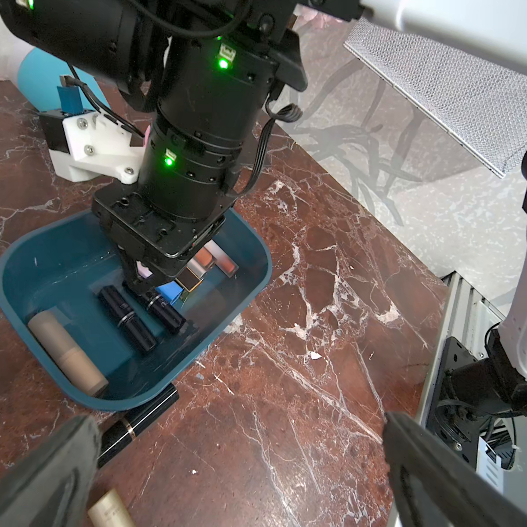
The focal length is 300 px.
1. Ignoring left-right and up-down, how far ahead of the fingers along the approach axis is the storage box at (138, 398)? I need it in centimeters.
around 8.6cm
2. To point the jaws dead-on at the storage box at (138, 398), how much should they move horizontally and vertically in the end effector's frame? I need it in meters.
0.072m to the left, then 0.090m down
